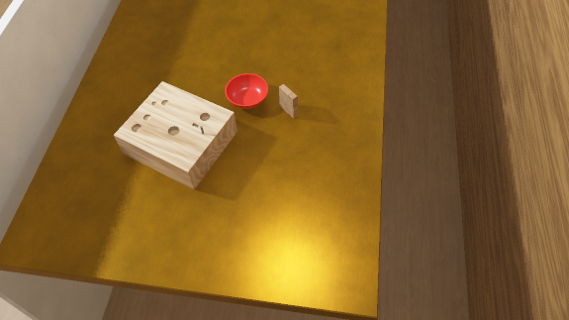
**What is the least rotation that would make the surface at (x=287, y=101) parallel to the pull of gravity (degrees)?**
~1 degree.

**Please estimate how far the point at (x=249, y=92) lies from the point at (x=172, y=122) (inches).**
~8 inches.

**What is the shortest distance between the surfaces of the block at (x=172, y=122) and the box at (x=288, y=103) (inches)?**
~4 inches.

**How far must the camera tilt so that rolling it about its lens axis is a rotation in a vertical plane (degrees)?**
~57 degrees.

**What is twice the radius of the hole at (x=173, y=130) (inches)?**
~1 inch.

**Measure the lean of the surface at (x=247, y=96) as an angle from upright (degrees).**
~90 degrees.

